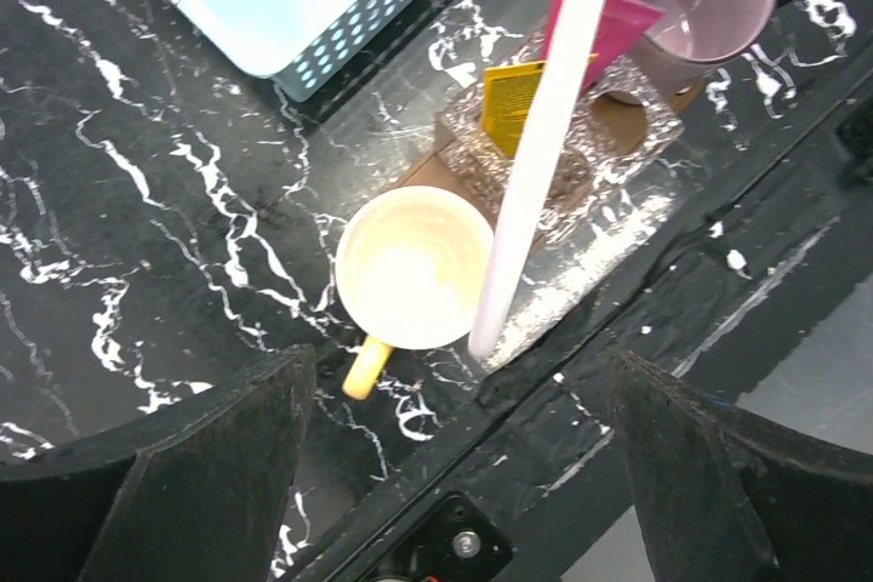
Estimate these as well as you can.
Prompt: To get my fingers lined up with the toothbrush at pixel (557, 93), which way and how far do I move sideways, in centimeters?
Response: 2 centimeters right

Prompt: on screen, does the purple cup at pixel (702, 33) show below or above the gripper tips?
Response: above

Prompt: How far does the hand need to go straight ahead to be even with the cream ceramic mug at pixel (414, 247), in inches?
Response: 4 inches

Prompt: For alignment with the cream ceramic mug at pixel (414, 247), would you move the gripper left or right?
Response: left

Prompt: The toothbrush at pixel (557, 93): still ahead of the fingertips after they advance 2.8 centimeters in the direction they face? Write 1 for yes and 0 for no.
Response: 0

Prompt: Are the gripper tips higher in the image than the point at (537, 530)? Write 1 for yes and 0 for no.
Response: 1

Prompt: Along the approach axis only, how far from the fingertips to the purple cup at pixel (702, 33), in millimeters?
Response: 253 millimeters

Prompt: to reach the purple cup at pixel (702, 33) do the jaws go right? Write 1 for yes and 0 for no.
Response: 1

